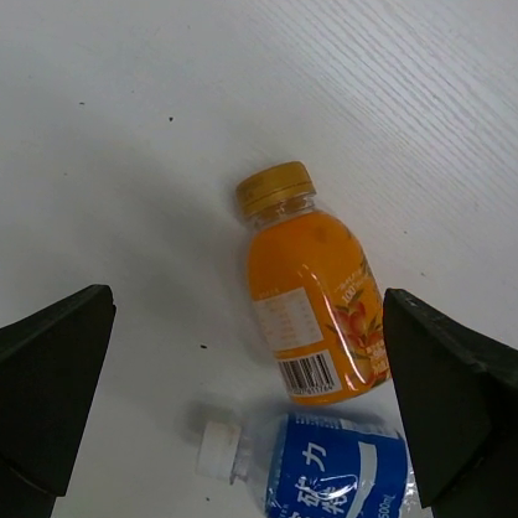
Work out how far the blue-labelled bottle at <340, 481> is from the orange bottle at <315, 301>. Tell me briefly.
Around 104mm.
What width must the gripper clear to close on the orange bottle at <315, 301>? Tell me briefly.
Around 59mm across.
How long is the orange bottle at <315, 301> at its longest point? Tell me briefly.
116mm, roughly.
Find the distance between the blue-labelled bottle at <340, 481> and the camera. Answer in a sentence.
That's 254mm.
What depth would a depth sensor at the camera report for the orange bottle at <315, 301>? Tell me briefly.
Estimated at 224mm.
